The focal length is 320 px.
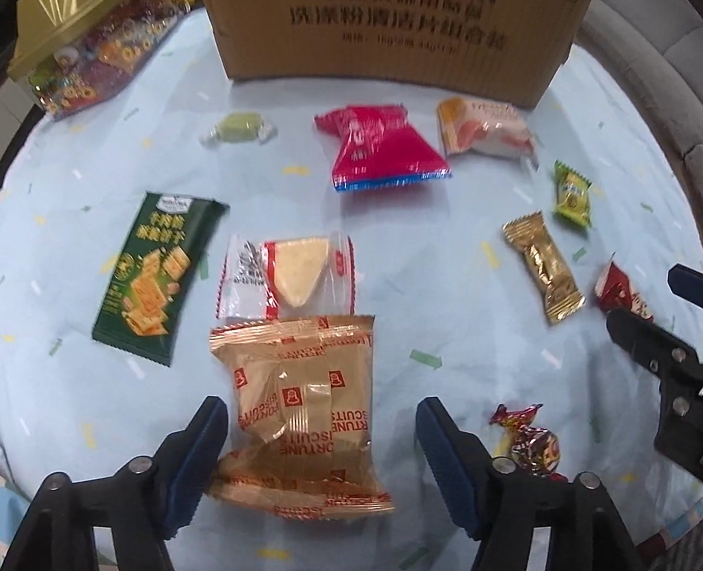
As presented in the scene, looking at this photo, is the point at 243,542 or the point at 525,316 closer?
the point at 243,542

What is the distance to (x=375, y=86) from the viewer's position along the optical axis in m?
0.20

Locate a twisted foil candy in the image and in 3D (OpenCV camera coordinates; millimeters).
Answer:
[530, 441], at (80, 65, 113)

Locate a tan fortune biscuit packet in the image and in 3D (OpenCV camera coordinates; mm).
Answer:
[304,407], at (-14, 38, 95)

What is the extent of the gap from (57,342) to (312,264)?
161 mm

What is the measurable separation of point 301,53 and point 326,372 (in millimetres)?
199

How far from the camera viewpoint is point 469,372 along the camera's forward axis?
0.442 ft

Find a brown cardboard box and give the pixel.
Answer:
(393, 20)

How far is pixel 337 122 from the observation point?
0.15 meters

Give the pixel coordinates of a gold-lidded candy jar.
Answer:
[84, 51]

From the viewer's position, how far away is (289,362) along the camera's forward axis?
107mm

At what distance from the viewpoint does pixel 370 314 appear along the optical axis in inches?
5.59

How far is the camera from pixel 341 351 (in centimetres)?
11.7

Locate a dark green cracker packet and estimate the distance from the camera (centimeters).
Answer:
[155,282], 13.3 centimeters

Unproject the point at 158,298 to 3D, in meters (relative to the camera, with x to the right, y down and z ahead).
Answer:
(-0.089, 0.004, 0.130)

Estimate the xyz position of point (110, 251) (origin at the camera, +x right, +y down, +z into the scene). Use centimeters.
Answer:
(-13.8, -2.4, 14.8)

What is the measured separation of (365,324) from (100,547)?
7.81 inches

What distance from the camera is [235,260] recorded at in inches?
5.52

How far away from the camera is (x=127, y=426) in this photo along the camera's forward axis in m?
0.12

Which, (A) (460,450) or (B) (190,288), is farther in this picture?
(B) (190,288)

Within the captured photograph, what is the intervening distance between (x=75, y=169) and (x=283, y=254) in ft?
0.66

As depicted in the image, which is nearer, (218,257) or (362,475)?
(362,475)
